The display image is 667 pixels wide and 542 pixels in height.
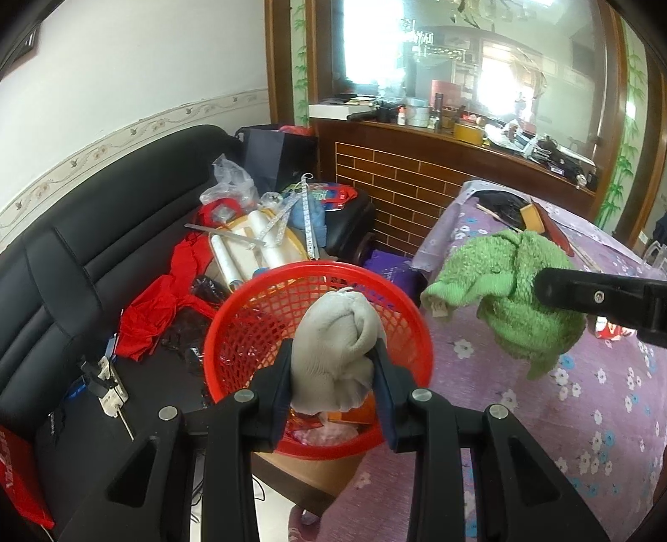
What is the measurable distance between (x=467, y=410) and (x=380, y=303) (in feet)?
0.709

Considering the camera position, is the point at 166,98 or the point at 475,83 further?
the point at 166,98

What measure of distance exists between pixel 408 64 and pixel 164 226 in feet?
3.902

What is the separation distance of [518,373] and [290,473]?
319 mm

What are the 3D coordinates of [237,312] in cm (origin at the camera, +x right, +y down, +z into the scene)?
(-10.0, 4.2, 25.4)

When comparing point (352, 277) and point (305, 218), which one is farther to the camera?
point (305, 218)

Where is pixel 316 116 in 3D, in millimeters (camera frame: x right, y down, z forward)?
(-73, -659, 962)

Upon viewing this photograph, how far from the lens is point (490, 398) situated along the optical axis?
0.652 feet

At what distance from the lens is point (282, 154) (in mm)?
935

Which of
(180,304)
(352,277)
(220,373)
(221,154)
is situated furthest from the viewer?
(221,154)

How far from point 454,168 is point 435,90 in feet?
1.263

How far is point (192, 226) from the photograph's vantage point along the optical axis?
33.09 inches

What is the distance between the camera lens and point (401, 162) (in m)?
0.902

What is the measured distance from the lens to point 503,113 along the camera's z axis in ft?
2.295

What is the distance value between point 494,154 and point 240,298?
0.867m

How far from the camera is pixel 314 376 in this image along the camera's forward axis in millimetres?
89

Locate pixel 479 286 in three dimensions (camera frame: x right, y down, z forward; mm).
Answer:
(77, 8, 121)

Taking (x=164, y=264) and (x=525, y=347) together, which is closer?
(x=525, y=347)

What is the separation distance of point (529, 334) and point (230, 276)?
67.8cm

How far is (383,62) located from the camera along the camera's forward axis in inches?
34.36

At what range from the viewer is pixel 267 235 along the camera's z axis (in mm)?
760

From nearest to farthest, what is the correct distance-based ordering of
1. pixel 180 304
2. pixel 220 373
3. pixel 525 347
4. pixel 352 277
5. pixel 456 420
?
pixel 456 420 < pixel 525 347 < pixel 220 373 < pixel 352 277 < pixel 180 304

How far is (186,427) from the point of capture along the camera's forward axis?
61 millimetres
